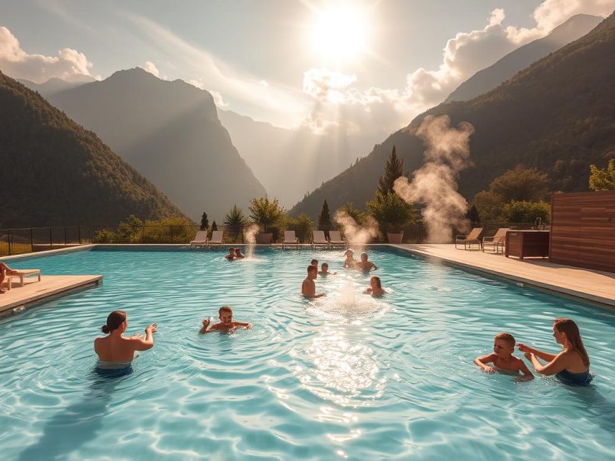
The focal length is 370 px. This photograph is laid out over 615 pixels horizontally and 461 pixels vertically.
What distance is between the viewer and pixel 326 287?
1042 cm

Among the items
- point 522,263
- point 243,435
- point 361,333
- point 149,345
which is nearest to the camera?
point 243,435

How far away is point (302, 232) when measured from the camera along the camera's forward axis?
23159 millimetres

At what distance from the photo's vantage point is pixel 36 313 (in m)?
7.20

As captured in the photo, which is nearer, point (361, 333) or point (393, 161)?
point (361, 333)

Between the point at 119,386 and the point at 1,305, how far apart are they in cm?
407

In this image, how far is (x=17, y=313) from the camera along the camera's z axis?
6961 millimetres

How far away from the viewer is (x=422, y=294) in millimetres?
9718

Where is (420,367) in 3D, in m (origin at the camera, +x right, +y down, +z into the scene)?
(1.57, 1.93, 5.29)

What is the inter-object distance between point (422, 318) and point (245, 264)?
332 inches

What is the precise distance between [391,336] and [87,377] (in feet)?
15.5

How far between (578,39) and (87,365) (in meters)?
99.4

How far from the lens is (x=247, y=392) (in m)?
4.46

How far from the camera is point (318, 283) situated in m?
10.8

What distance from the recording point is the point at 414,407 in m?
4.23

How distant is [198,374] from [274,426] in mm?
1564

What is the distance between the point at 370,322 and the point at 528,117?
3005 inches

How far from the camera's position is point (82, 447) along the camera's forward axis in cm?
332

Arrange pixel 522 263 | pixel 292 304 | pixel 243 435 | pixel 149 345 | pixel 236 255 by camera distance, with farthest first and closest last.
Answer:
pixel 236 255 > pixel 522 263 > pixel 292 304 > pixel 149 345 > pixel 243 435

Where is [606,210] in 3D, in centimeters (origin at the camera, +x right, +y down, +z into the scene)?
(833, -57, 1094)

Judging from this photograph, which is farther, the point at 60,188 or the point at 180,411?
the point at 60,188

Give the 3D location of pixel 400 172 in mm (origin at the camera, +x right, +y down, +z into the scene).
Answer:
(7161, -4472, 29186)

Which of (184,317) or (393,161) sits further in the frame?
(393,161)
